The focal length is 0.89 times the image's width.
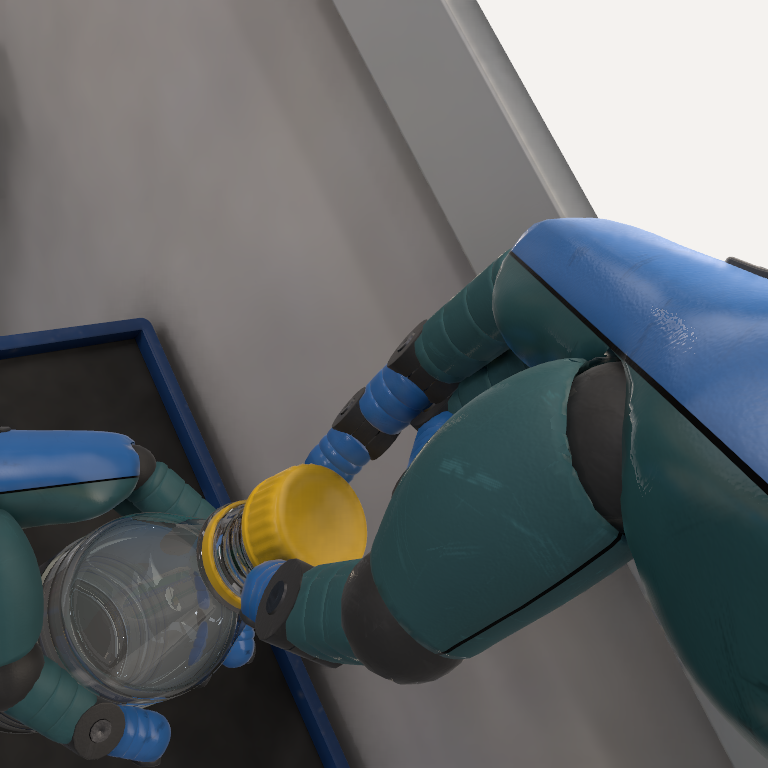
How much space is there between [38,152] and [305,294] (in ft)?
0.919

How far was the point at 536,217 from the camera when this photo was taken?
0.773ft

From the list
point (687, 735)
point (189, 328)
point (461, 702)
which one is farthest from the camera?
point (189, 328)

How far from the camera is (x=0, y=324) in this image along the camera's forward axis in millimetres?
594

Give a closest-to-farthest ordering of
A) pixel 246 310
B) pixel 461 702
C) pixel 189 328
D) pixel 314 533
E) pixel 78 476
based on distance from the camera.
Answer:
1. pixel 314 533
2. pixel 78 476
3. pixel 461 702
4. pixel 246 310
5. pixel 189 328

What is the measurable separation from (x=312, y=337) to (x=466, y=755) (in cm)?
22.8

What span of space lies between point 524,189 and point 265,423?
219 millimetres

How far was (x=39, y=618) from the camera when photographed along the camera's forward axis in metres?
0.205

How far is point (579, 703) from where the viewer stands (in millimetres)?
301

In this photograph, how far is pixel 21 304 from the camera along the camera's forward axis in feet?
1.843

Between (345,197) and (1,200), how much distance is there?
366 mm

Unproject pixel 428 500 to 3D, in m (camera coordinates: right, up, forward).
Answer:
(0.006, -0.016, 0.094)

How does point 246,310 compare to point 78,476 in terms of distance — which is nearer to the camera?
point 78,476

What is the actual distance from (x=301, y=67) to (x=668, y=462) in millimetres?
314

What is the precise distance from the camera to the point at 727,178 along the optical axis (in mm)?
223

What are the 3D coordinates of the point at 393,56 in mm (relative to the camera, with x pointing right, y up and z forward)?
(4, 123, 259)

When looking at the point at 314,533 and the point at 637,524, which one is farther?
the point at 314,533

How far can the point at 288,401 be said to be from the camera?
1.253ft

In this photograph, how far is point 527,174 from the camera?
0.235 meters

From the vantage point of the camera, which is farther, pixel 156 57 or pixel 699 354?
pixel 156 57

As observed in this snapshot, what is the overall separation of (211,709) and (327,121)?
1.007ft

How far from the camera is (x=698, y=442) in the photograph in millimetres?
67

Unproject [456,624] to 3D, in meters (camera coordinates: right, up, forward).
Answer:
(0.010, -0.034, 0.096)
